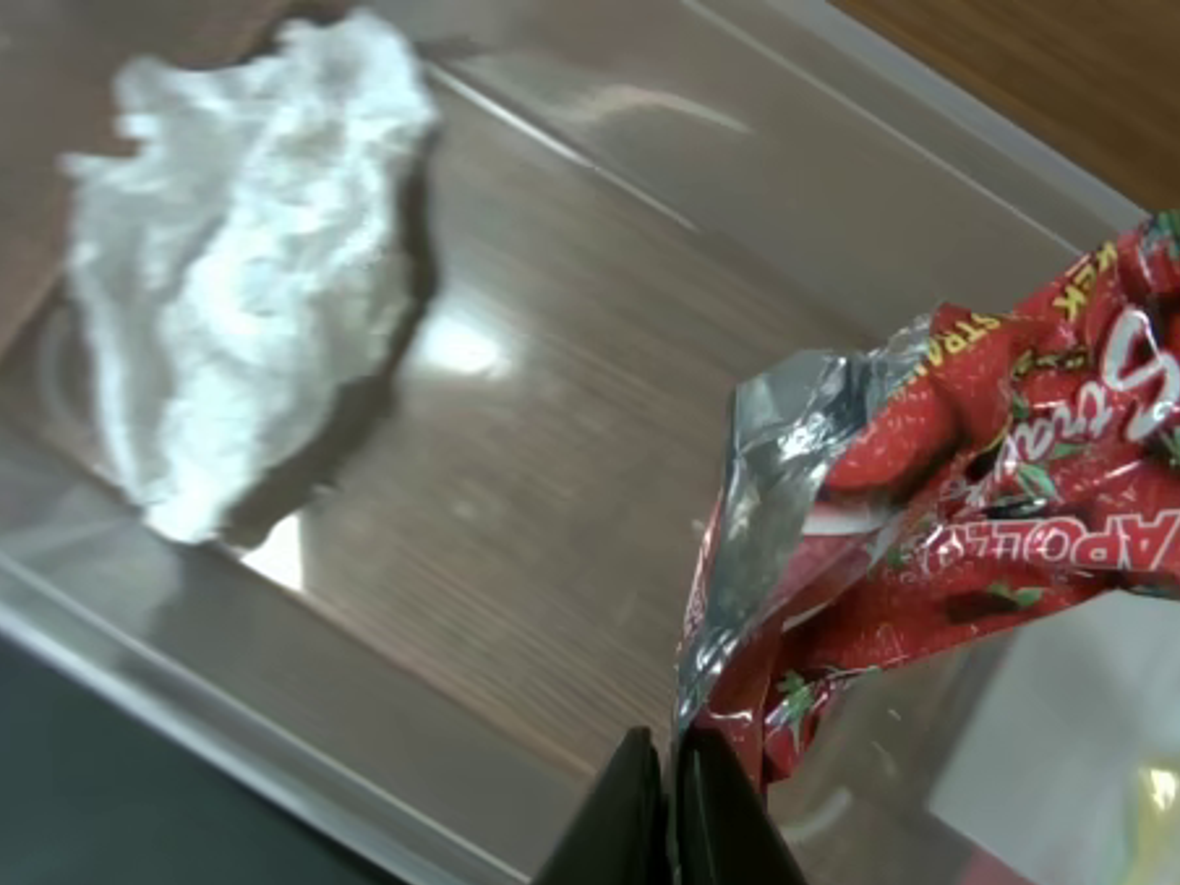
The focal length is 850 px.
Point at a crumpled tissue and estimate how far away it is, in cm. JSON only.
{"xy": [262, 262], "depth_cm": 22.4}
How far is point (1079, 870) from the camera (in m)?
0.250
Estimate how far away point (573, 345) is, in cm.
26.1
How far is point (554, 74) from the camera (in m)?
0.273
